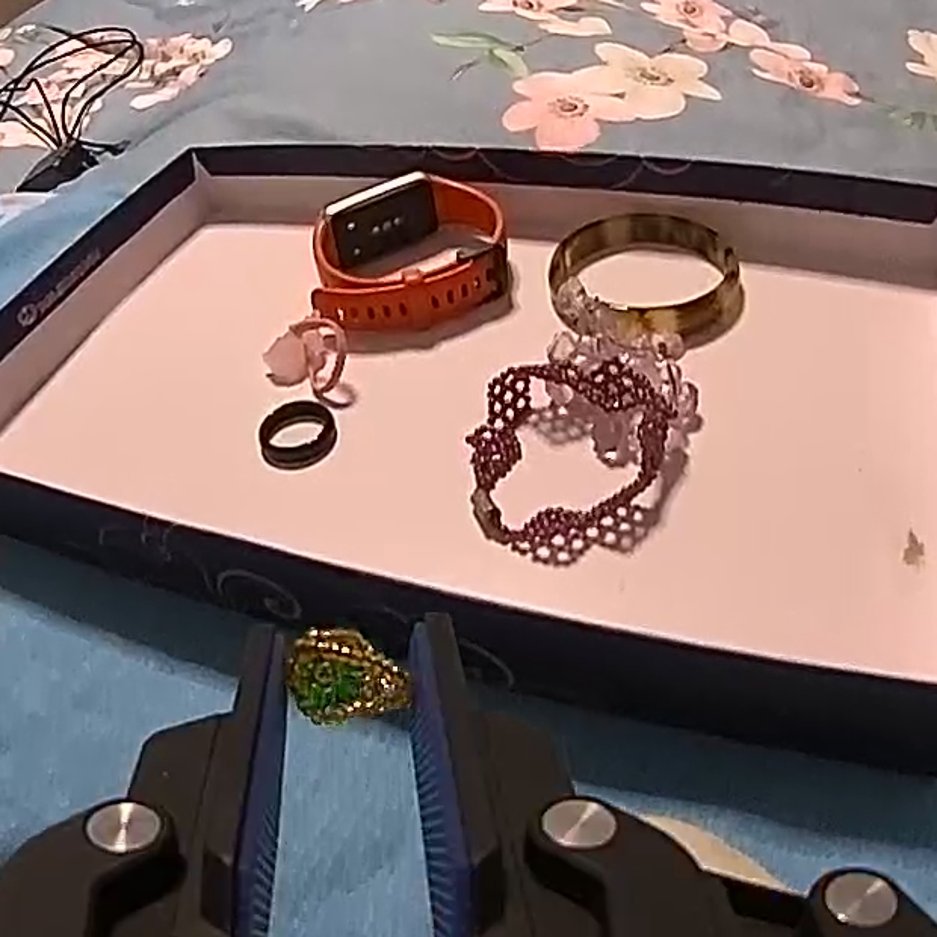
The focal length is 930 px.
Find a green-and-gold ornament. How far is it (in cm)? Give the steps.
Location: (345, 676)
Edge pixels: (349, 627), (349, 721)
Span in pixels = 721 - 627 = 94 px
Real span ≈ 1.4 cm
Distance from the camera = focal length * real span / span in pixels = 930 * 1.4 / 94 = 13.9 cm
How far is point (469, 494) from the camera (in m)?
0.24
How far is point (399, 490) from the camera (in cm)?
24.3
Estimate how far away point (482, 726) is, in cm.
9.8
